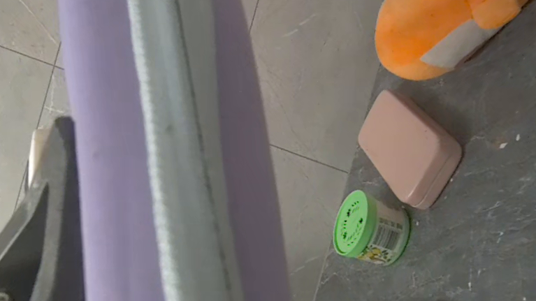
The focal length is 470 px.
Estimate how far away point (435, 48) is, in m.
0.420
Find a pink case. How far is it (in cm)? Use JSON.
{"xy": [414, 153], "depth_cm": 46.1}
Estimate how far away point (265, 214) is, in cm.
7.4
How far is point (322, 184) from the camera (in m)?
0.733
